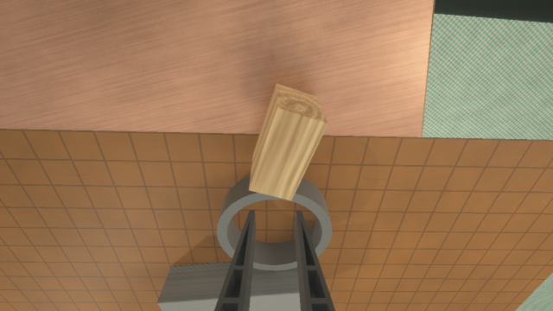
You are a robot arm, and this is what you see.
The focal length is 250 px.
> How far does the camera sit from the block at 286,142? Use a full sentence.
The distance from the camera to the block at 286,142 is 13.6 cm.
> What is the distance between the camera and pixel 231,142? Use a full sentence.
The picture puts pixel 231,142 at a depth of 18.4 cm.
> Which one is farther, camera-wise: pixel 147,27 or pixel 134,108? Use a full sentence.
When pixel 147,27 and pixel 134,108 are compared by camera distance, the farther is pixel 134,108.
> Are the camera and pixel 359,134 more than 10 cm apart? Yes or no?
yes
